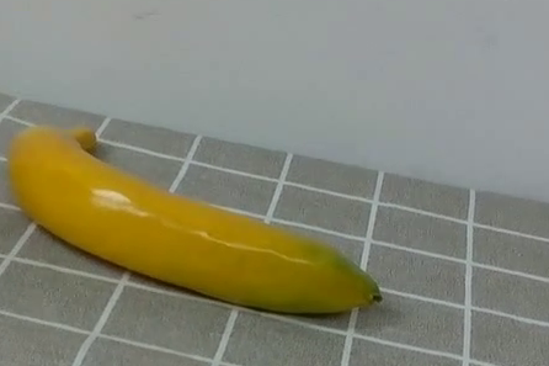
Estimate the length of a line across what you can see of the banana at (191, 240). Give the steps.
Actual span ≈ 16.9 cm
Edges: (7, 152), (339, 312)
Apparent span = sqrt((339 - 7)^2 + (312 - 152)^2) = 369 px
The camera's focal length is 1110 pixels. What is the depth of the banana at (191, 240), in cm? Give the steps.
Depth = focal length * actual span / apparent span = 1110 * 16.9 / 369 = 50.8 cm
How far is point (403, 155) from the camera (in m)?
0.605
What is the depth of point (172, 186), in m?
0.558
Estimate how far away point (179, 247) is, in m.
0.464
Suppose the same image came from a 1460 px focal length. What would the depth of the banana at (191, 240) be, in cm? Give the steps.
Depth = focal length * actual span / apparent span = 1460 * 16.9 / 369 = 66.9 cm
